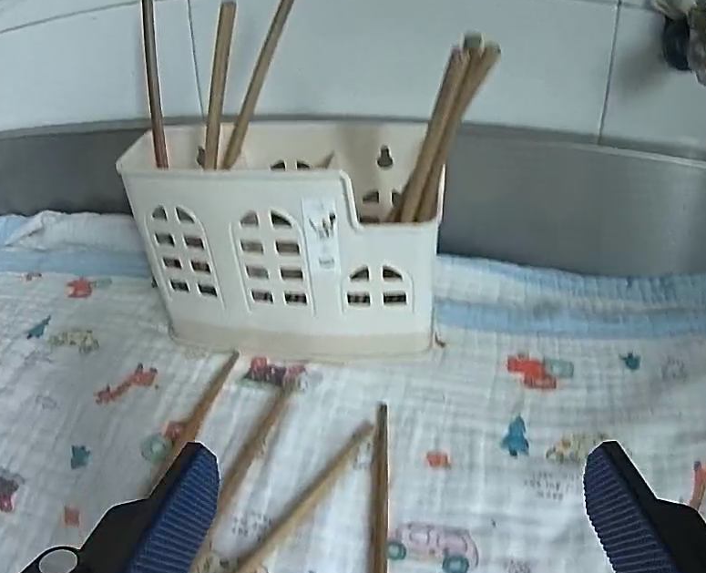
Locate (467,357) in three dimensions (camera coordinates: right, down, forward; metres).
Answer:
(0.077, 0.048, 0.372)

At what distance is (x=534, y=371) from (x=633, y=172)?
173mm

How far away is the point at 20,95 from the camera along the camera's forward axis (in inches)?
18.83

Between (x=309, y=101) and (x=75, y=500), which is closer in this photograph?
(x=75, y=500)

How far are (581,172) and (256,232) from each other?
0.246 m

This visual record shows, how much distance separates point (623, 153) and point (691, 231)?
0.095 meters

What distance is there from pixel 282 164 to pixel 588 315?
0.247 m

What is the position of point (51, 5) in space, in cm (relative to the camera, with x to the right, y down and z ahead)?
(-28.1, -25.7, 41.4)

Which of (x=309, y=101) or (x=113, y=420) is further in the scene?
(x=309, y=101)

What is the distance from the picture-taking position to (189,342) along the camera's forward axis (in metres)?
0.397

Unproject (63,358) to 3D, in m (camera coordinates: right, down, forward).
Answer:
(-0.223, 0.053, 0.388)

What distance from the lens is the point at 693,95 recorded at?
0.358 meters

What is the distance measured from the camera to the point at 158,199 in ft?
1.051

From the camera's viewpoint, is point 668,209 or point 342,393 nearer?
point 342,393

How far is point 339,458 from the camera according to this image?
0.308 meters

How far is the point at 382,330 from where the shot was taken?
36.0 centimetres

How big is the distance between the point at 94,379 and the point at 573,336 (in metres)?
0.347

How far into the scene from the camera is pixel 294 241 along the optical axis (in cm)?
32.1

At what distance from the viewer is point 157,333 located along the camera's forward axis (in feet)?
1.336

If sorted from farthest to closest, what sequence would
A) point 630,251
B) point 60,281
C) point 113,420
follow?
point 60,281 → point 630,251 → point 113,420

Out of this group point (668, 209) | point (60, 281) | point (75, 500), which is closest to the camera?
point (75, 500)

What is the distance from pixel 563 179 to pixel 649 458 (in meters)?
0.217

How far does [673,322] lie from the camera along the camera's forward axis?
385 millimetres
